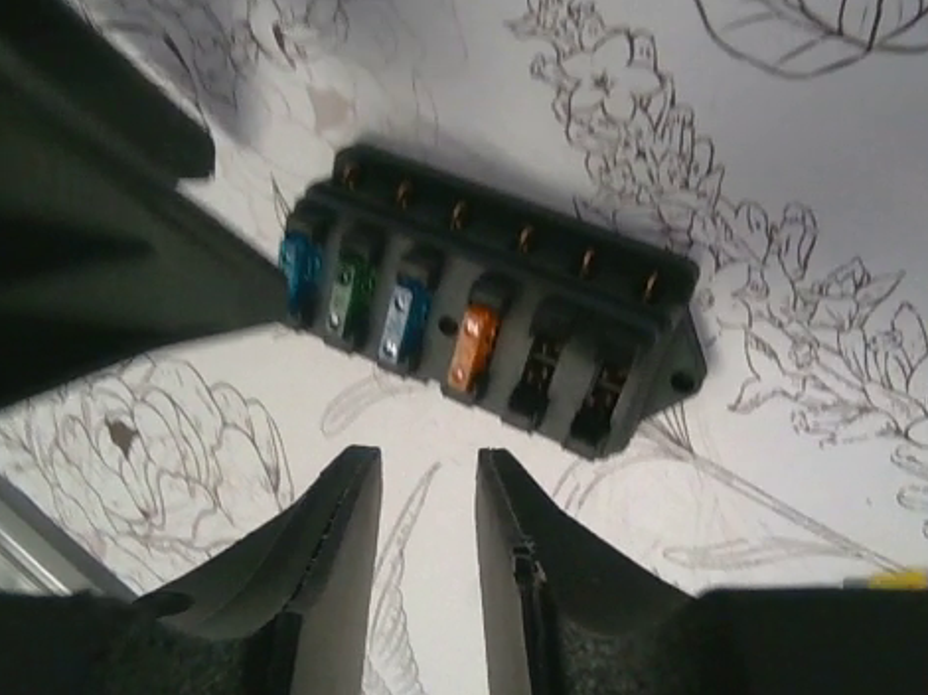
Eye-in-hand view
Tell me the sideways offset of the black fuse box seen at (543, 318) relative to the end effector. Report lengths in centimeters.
Approximately 2.8 cm to the right.
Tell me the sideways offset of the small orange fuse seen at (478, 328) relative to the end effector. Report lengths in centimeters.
Approximately 1.4 cm to the right.
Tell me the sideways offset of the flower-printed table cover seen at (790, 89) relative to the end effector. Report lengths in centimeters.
Approximately 7.7 cm to the right.
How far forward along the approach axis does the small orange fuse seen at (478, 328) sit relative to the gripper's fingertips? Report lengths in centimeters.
Close to 3.4 cm.
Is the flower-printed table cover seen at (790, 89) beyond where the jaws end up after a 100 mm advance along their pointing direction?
No
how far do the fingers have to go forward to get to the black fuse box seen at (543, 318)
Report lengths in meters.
0.035 m.
